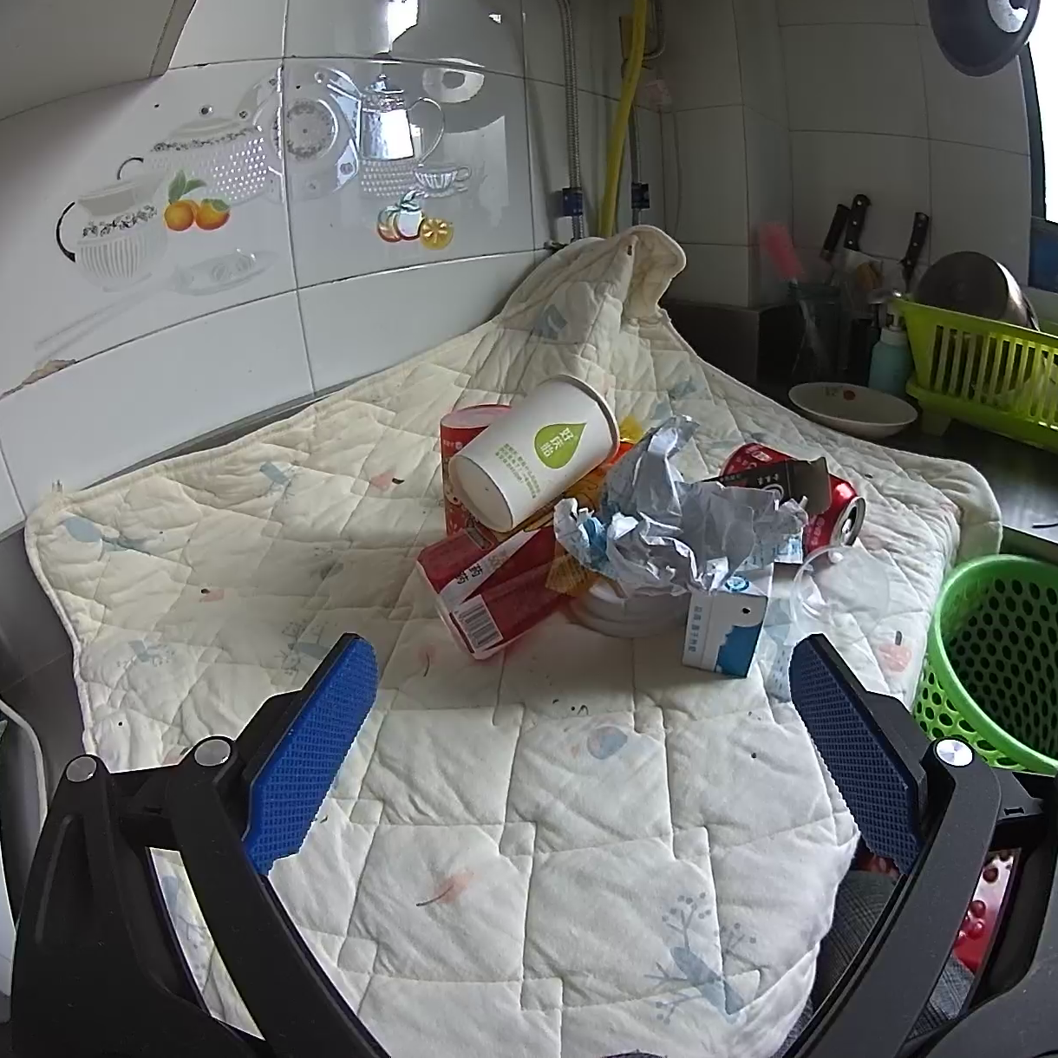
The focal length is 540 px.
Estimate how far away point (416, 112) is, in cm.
46.2
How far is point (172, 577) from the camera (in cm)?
36.5
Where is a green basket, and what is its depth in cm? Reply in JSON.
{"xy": [1015, 680], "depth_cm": 42.3}
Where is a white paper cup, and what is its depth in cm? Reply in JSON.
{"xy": [558, 434], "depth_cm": 29.8}
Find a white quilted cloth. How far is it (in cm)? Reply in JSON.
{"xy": [577, 844], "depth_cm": 20.3}
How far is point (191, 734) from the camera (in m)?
0.237
